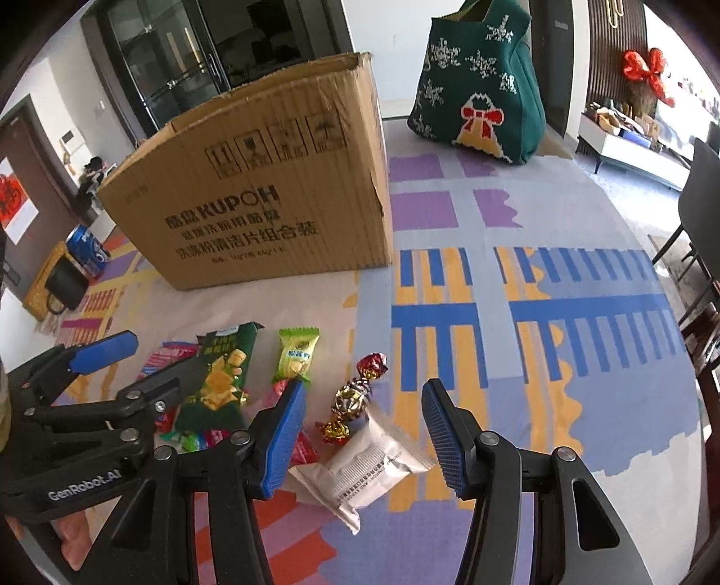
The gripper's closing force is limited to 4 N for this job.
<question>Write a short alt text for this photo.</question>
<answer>Robot grippers over wrapped snacks on a patterned tablecloth</answer>
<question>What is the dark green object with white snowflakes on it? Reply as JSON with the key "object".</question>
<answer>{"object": "bag"}</answer>
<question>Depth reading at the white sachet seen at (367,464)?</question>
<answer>12.2 cm.</answer>
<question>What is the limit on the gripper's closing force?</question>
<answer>The closing force is limited to 4 N.</answer>
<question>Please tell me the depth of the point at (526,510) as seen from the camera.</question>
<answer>10.8 cm.</answer>
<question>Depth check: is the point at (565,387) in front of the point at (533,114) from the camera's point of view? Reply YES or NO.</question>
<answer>YES.</answer>
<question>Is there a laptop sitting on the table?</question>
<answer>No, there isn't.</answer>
